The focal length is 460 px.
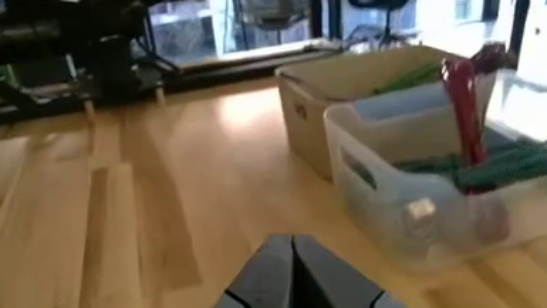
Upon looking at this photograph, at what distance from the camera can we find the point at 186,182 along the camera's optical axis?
462mm

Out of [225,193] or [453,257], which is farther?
[225,193]

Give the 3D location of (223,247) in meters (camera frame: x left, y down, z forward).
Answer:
(0.040, 0.074, 0.360)

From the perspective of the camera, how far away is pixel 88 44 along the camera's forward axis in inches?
24.60

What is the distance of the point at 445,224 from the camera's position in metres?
0.300

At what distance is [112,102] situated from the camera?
2.284ft

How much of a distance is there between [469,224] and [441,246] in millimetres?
23

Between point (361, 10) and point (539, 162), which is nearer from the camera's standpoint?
point (539, 162)

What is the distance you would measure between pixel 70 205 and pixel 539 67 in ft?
11.566

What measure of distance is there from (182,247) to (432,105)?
25.3cm

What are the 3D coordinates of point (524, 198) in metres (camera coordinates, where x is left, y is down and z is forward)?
(-0.170, 0.030, 0.318)

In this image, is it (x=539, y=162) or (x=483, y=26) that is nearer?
(x=539, y=162)

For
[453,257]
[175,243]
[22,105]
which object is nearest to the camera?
[453,257]

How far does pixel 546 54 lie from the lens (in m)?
3.492

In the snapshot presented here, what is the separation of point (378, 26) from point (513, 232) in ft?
12.083

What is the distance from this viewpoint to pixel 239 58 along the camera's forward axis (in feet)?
2.679

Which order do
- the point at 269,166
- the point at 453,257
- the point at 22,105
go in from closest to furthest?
the point at 453,257 < the point at 269,166 < the point at 22,105

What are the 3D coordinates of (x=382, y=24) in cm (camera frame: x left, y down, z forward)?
(-87.4, -103.8, 379.2)

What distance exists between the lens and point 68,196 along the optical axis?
453mm

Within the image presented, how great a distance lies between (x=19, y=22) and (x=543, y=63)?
11.665 feet

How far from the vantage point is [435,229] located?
0.300 m

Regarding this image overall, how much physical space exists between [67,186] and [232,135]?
0.641 ft

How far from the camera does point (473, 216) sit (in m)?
0.306
